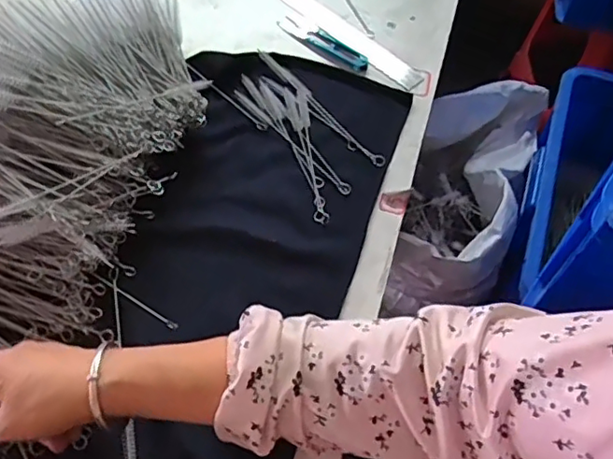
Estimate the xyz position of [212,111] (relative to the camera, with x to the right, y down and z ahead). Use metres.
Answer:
(-0.097, -0.121, 0.606)

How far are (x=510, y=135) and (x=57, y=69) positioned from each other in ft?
2.417

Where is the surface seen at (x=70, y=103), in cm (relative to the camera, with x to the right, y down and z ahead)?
(-19.2, -10.3, 47.7)

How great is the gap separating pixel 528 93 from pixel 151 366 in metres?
0.787

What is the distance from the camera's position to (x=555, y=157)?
820mm

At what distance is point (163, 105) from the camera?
534 millimetres

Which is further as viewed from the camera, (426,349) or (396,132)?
(396,132)

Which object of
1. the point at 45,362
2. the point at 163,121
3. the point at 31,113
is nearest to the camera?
the point at 45,362

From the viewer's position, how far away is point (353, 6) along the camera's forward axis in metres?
0.696

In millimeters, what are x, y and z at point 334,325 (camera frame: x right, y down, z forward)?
(17, 59, 366)

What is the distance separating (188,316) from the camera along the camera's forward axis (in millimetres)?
474

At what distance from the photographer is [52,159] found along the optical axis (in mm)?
462

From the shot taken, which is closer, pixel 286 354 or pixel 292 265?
pixel 286 354

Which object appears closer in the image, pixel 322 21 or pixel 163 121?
pixel 163 121

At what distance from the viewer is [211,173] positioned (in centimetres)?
55.3

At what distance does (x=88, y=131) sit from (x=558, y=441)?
396 mm

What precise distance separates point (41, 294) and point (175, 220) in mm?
127

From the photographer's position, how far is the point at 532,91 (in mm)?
944

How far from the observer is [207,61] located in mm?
631

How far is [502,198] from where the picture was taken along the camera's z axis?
75.9 cm

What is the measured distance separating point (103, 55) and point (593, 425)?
474 millimetres

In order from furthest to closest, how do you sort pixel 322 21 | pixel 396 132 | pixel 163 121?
pixel 322 21 → pixel 396 132 → pixel 163 121

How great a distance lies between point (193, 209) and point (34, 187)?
13.8cm
